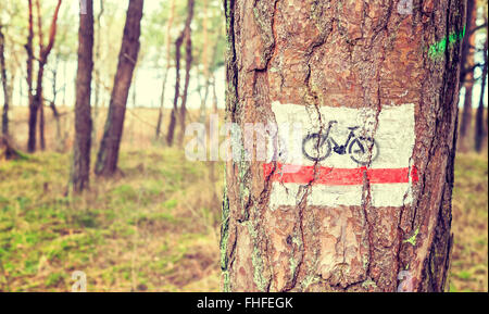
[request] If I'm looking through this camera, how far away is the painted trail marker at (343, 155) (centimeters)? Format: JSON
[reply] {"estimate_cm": 64.6}
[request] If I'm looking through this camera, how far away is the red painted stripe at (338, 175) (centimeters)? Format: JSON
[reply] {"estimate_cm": 65.0}
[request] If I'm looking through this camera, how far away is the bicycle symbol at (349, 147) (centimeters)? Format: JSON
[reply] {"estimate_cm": 64.6}
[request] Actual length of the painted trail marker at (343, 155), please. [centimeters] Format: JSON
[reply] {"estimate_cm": 19.8}
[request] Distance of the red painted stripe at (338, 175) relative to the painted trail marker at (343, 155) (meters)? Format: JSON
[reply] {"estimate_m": 0.027}
